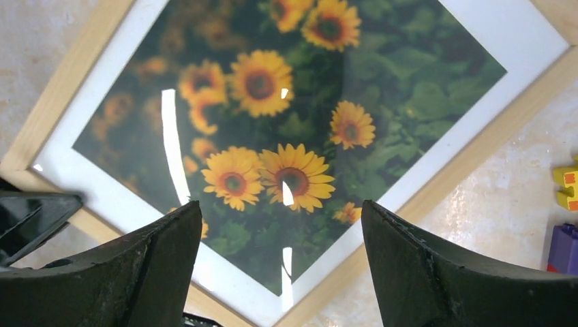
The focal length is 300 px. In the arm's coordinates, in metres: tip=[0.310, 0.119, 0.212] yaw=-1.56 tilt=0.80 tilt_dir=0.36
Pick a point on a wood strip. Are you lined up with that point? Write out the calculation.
Wood strip: at (557, 78)
Spot straight below the gripper: (332, 169)
Error right in the image: about 0.188 m
Error up in the image: about 0.083 m
Image right, in the arm's axes = (cos(yaw), sin(yaw)) = (cos(-1.56), sin(-1.56)) = (0.011, -1.000)
Image up, in the arm's axes = (-sin(yaw), cos(yaw)) = (1.000, 0.011)
Move = error right * image right + error up * image up = 0.188 * (0.011, -1.000) + 0.083 * (1.000, 0.011) = (0.085, -0.187) m
Goal = tip + move = (0.310, 0.119) + (0.085, -0.187) = (0.395, -0.068) m
Distance to move = sqrt(0.085^2 + (-0.187)^2) = 0.205 m
Lined up (within 0.02 m)? 0.205 >= 0.02, so no
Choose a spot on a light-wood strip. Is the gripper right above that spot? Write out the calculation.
Light-wood strip: at (54, 102)
Spot straight below the gripper: (332, 169)
Error right in the image: about -0.248 m
Error up in the image: about 0.062 m
Image right, in the arm's axes = (cos(yaw), sin(yaw)) = (cos(-1.56), sin(-1.56)) = (0.011, -1.000)
Image up, in the arm's axes = (-sin(yaw), cos(yaw)) = (1.000, 0.011)
Move = error right * image right + error up * image up = -0.248 * (0.011, -1.000) + 0.062 * (1.000, 0.011) = (0.059, 0.249) m
Goal = tip + move = (0.310, 0.119) + (0.059, 0.249) = (0.369, 0.368) m
Distance to move = sqrt(0.059^2 + 0.249^2) = 0.256 m
Lined up (within 0.02 m)? 0.256 >= 0.02, so no
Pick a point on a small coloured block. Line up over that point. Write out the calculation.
Small coloured block: at (562, 257)
Spot straight below the gripper: (332, 169)
Error right in the image: about 0.204 m
Error up in the image: about -0.077 m
Image right, in the arm's axes = (cos(yaw), sin(yaw)) = (cos(-1.56), sin(-1.56)) = (0.011, -1.000)
Image up, in the arm's axes = (-sin(yaw), cos(yaw)) = (1.000, 0.011)
Move = error right * image right + error up * image up = 0.204 * (0.011, -1.000) + (-0.077) * (1.000, 0.011) = (-0.075, -0.205) m
Goal = tip + move = (0.310, 0.119) + (-0.075, -0.205) = (0.235, -0.086) m
Distance to move = sqrt((-0.075)^2 + (-0.205)^2) = 0.218 m
Lined up already (within 0.02 m)? 0.218 >= 0.02, so no
